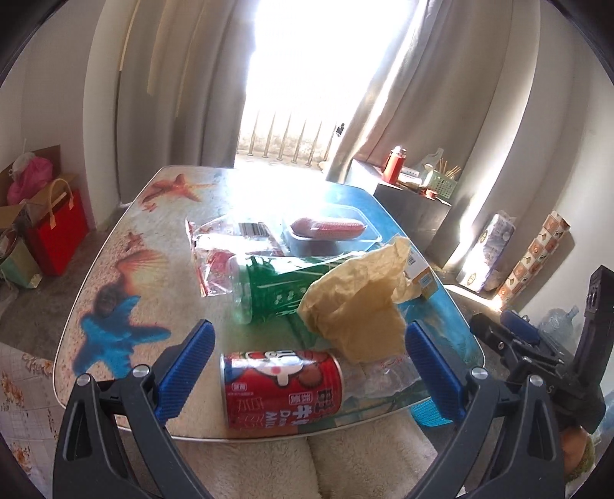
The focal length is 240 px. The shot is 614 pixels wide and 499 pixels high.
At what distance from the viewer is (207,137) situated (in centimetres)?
96.0

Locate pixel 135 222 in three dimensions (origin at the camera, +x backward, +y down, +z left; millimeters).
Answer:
(-323, -63, 294)

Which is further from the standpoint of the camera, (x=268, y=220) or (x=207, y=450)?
(x=268, y=220)

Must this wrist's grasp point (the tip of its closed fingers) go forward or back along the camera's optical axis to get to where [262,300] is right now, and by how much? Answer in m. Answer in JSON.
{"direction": "forward", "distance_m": 0.088}

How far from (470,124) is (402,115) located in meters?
0.49

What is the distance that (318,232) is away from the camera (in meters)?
0.32

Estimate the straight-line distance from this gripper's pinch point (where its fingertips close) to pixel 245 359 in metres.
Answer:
0.07

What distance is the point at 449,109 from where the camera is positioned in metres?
1.01

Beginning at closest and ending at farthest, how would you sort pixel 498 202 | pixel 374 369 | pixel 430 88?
1. pixel 374 369
2. pixel 430 88
3. pixel 498 202

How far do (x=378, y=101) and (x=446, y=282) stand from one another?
114.0cm

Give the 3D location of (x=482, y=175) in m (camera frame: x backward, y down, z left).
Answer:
(-1.066, -0.506, -1.061)

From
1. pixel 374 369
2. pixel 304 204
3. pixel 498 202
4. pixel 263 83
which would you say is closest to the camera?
pixel 374 369

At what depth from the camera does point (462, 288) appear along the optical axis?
1.29 meters

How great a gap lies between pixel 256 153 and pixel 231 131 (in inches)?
49.23

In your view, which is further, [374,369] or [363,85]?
[363,85]

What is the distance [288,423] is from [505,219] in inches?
60.89

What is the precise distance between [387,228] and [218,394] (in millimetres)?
477

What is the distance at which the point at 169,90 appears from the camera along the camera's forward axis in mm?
764

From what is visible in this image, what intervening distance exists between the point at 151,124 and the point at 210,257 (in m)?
1.10

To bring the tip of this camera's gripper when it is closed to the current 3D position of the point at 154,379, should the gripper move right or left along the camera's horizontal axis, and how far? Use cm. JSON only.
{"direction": "left", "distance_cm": 5.4}

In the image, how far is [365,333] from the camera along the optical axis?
9.18 inches

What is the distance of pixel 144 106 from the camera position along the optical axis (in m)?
0.79

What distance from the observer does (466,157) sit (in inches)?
46.26

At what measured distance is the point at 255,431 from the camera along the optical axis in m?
0.16

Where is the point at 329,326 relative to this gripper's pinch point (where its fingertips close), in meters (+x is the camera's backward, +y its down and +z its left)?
(-0.096, 0.032, -0.022)

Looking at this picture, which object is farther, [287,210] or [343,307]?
[287,210]

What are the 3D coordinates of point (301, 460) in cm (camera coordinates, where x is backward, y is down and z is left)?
(-15.3, 18.0, 0.5)
